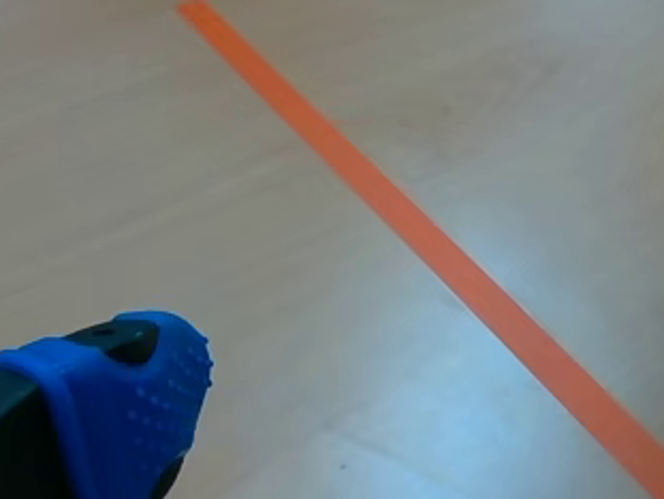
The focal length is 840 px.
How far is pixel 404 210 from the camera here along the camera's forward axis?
42.7 cm

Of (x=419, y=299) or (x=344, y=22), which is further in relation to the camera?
(x=344, y=22)

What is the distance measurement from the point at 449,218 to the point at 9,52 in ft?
0.970

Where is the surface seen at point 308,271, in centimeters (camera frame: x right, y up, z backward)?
(-1.0, -1.1, -40.5)

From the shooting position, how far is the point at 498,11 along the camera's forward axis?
21.08 inches

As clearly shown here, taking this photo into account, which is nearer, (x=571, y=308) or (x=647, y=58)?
(x=571, y=308)

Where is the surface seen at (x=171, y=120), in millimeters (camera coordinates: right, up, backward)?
(-86, 70, -490)

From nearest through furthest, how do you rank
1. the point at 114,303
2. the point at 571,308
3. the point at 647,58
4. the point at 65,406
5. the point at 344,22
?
the point at 65,406, the point at 571,308, the point at 114,303, the point at 647,58, the point at 344,22

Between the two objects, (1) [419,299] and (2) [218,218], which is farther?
(2) [218,218]

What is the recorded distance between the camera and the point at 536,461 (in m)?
0.325

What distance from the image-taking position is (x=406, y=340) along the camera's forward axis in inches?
14.68

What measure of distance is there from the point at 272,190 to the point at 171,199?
5.0 cm

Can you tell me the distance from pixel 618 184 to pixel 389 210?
0.120 meters

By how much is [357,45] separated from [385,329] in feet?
0.708

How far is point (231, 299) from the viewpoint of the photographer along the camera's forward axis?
39.9 cm

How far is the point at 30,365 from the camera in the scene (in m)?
0.090

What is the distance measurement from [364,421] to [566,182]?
17.3 cm

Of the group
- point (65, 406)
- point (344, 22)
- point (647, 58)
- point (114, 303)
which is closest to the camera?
point (65, 406)

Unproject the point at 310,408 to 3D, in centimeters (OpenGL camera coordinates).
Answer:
(-0.8, -6.7, -35.5)

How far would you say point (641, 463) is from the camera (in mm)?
318

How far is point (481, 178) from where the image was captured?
437 mm

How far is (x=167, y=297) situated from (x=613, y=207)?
22.2 cm

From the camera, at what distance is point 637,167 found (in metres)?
0.431
